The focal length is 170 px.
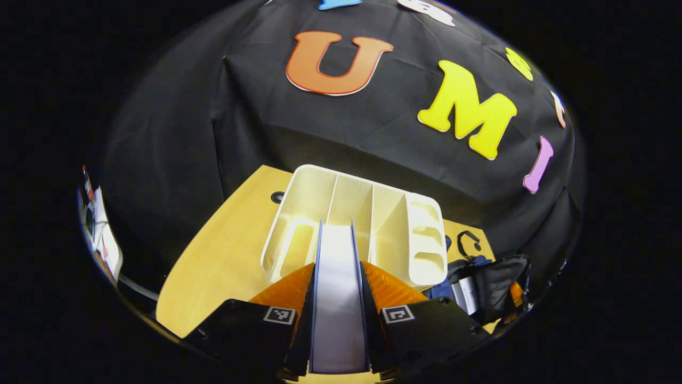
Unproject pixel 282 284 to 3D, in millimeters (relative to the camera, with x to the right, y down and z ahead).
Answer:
(-39, 69, 93)

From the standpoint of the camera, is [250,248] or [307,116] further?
[307,116]

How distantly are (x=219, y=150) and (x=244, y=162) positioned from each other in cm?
13.1

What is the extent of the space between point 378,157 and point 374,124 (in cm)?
11.8

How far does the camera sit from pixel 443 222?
610 mm

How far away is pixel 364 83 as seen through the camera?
0.373m

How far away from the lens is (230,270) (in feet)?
0.900

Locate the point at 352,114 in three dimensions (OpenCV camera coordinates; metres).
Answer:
(0.037, -0.263, 0.440)

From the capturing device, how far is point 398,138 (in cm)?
46.7

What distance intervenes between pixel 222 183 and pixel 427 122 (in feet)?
2.845

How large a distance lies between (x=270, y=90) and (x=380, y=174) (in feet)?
1.574

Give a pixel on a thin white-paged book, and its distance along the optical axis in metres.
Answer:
[339, 304], 0.087 metres

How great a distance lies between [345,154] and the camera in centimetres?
51.5

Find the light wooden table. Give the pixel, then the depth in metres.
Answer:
(224, 255), 0.295 metres

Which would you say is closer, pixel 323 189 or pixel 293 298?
pixel 293 298

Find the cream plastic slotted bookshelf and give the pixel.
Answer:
(367, 224)

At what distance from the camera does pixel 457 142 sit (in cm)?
43.0

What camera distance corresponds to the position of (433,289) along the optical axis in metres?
0.322

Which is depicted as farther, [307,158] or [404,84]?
[307,158]

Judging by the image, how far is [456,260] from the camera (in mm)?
392
